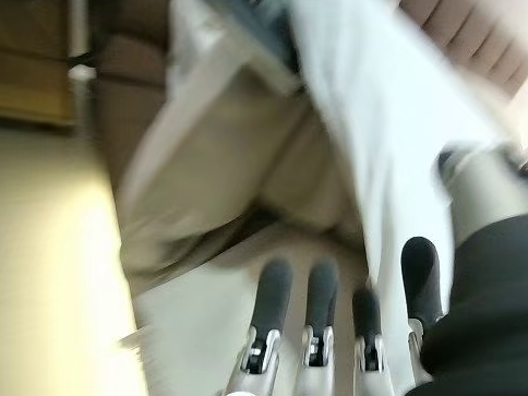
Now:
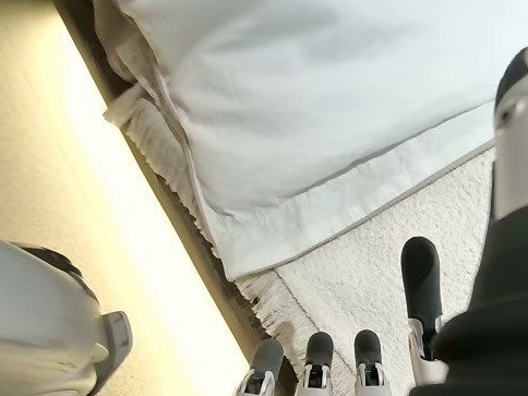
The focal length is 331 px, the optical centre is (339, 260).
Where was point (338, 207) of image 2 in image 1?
out of view
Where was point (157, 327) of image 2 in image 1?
out of view
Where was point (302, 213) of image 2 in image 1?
out of view
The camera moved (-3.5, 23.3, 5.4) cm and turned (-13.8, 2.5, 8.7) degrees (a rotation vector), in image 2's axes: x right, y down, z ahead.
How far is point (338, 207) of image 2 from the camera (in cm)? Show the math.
Match in image 1: out of view, so can't triangulate
Estimated depth ≈ 29.5 cm
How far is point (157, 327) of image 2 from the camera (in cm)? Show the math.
Match in image 1: out of view, so can't triangulate
Estimated depth ≈ 46.8 cm
